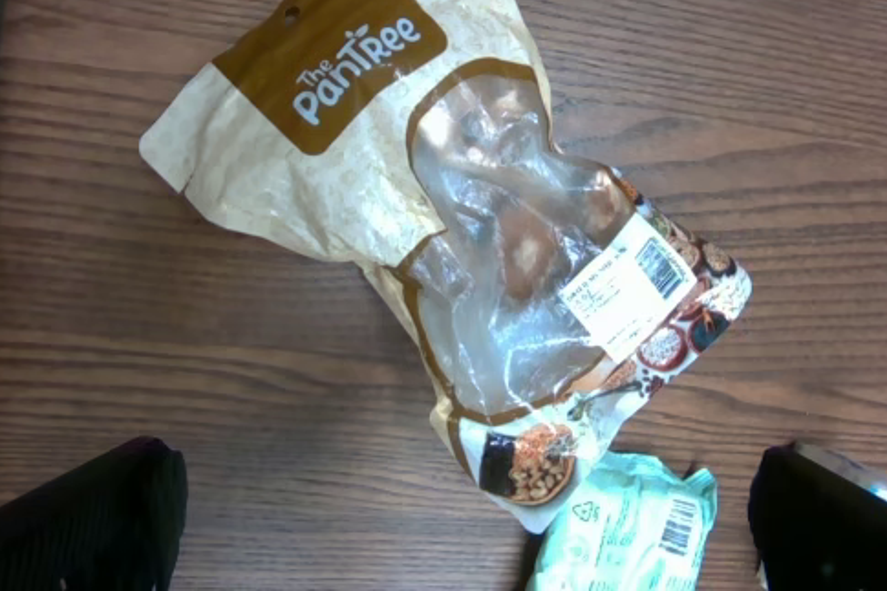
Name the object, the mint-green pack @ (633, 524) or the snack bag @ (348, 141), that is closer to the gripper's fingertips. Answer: The snack bag
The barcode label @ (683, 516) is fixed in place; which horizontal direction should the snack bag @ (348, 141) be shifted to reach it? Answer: Right
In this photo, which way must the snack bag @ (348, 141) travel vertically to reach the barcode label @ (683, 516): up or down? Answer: Down
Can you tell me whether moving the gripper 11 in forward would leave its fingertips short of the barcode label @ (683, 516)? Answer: No
